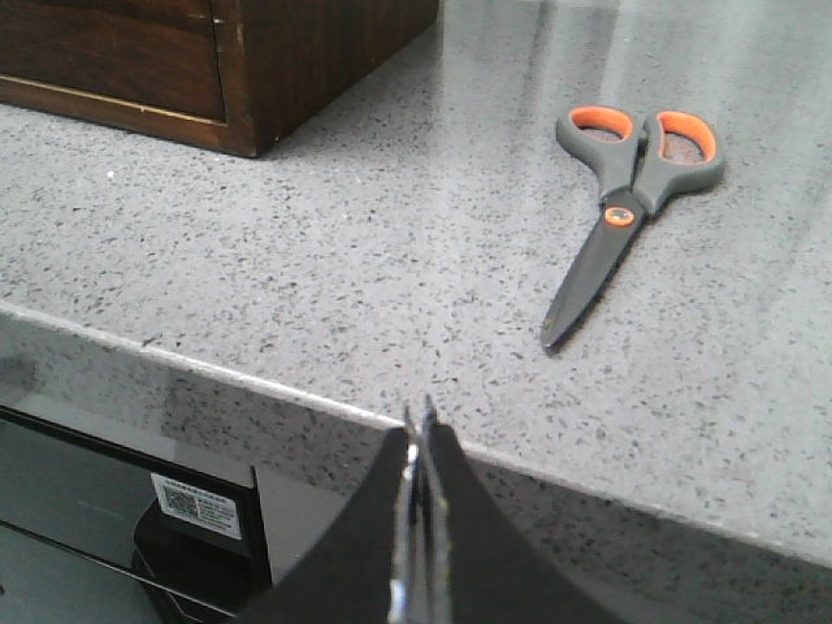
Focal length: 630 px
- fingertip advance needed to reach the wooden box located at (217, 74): 19 centimetres
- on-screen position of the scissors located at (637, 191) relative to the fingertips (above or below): above
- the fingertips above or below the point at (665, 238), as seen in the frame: below
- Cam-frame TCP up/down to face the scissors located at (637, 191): up
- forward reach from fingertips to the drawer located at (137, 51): 20 centimetres
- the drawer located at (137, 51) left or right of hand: left
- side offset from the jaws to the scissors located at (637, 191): 10 centimetres right
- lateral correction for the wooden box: left
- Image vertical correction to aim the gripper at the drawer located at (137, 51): up
